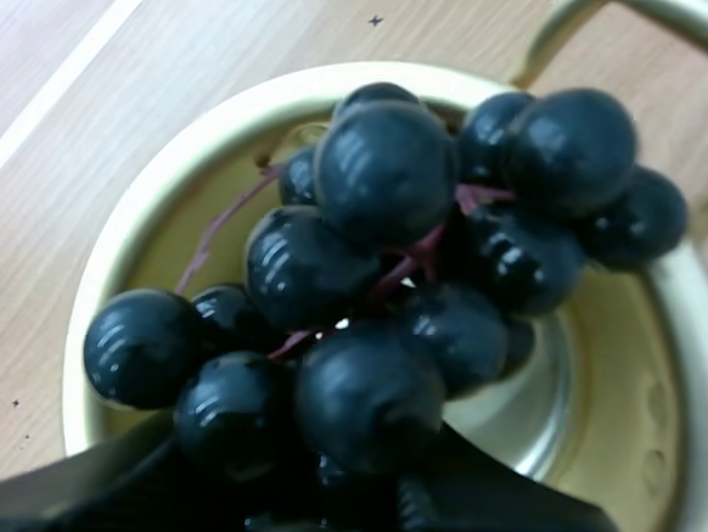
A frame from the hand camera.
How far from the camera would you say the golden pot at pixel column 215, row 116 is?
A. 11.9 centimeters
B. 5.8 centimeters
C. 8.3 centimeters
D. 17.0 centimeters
A
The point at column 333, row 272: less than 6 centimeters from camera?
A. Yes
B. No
B
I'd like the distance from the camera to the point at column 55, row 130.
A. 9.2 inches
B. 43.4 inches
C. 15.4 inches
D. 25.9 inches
A
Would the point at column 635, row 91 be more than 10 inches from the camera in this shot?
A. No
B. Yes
A
